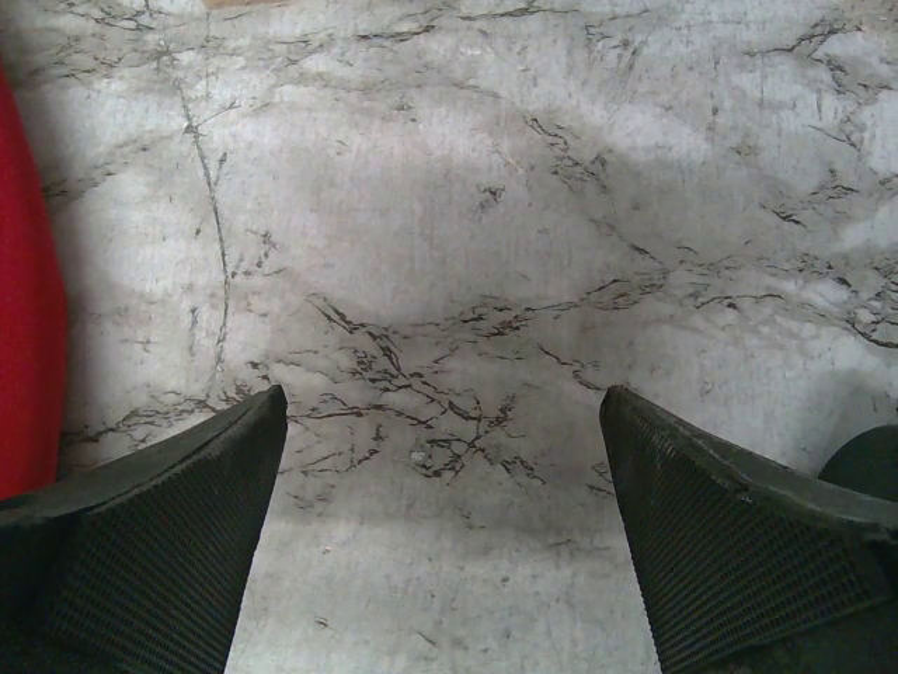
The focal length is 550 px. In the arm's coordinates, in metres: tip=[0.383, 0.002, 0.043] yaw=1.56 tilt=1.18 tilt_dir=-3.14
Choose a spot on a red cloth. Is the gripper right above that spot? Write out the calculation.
Red cloth: pixel (32, 301)
Going straight down, the gripper lands at: (437, 424)
Gap right in the picture ≈ -0.122 m
Gap up in the picture ≈ 0.034 m
Picture right, in the arm's axes = (cos(yaw), sin(yaw)) = (cos(1.56), sin(1.56)) = (0.011, 1.000)
Picture up, in the arm's axes = (-sin(yaw), cos(yaw)) = (-1.000, 0.011)
Move = gap right × picture right + gap up × picture up = -0.122 × (0.011, 1.000) + 0.034 × (-1.000, 0.011) = (-0.035, -0.122) m
Target = tip + move = (0.383, 0.002) + (-0.035, -0.122) = (0.348, -0.120) m
Length of the move = √((-0.035)² + (-0.122)²) = 0.127 m
Lined up (within 0.02 m)? 0.127 ≥ 0.02, so no
